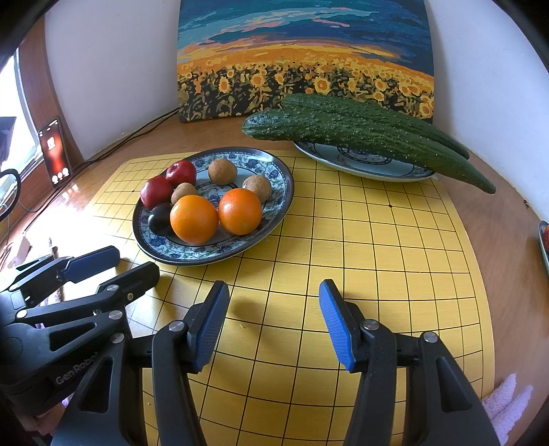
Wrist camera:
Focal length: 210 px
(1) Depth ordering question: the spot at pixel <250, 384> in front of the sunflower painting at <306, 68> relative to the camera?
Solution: yes
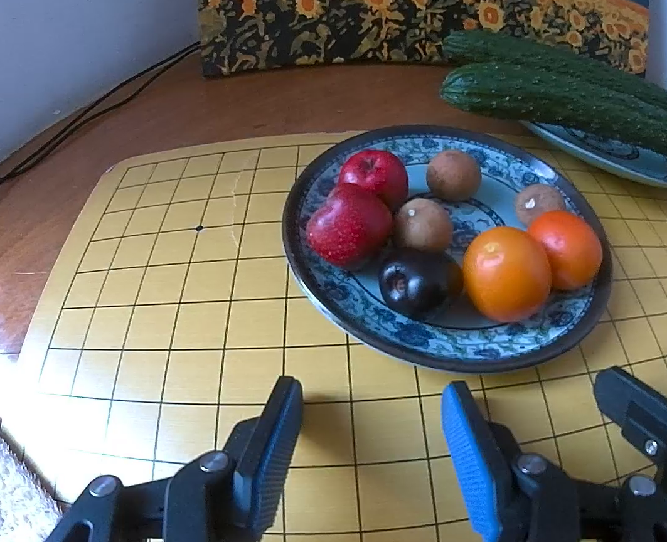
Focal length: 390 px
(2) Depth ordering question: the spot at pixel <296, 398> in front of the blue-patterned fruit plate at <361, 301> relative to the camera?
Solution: yes
